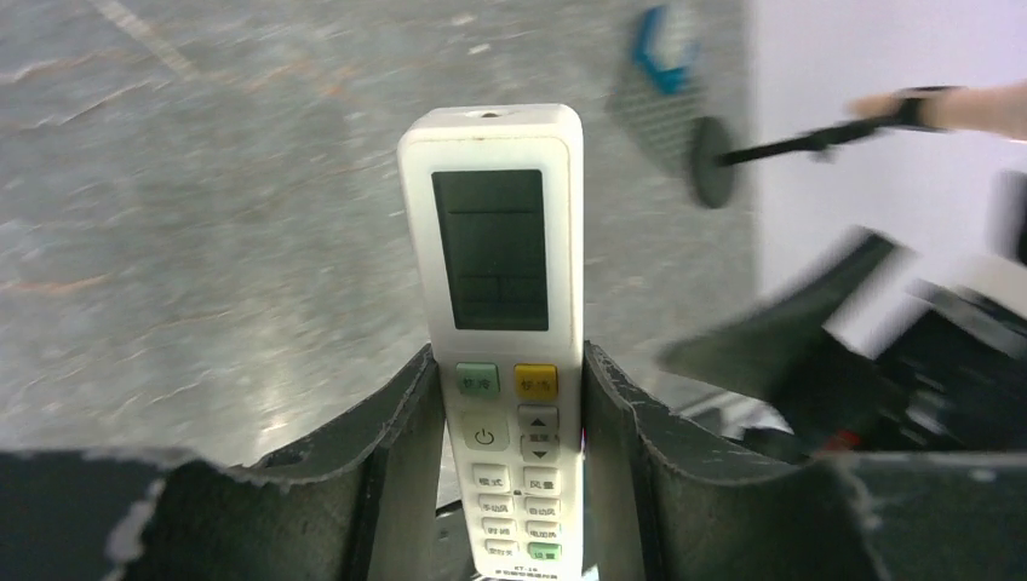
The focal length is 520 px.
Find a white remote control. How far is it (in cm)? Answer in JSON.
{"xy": [489, 157], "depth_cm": 10.3}
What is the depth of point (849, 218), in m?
0.716
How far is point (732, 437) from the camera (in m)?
0.678
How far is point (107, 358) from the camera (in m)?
0.256
